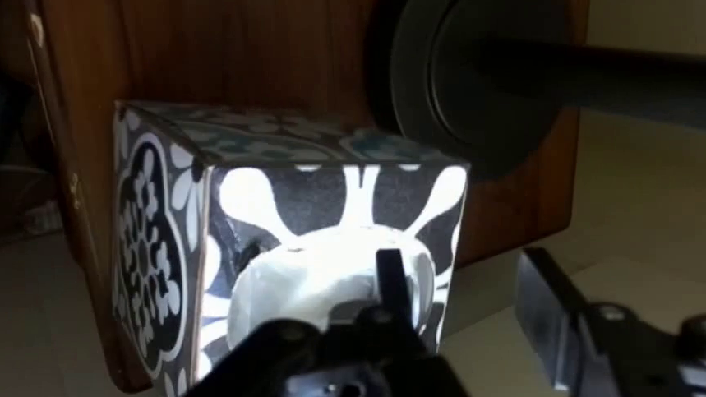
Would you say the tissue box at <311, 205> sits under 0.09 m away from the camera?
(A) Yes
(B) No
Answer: B
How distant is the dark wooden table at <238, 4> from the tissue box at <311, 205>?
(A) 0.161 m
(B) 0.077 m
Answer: A
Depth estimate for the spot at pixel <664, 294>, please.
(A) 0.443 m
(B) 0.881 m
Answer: A
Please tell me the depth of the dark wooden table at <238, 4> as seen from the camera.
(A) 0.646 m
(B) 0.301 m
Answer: B
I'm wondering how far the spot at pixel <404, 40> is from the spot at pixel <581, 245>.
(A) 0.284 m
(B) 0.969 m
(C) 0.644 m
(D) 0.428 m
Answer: A
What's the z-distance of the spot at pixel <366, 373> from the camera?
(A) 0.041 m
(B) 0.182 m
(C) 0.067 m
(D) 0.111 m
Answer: D
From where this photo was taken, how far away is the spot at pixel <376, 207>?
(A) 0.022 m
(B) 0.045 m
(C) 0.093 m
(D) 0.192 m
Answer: D
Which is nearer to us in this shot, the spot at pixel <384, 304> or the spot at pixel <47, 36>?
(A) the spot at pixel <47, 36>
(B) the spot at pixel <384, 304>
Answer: B
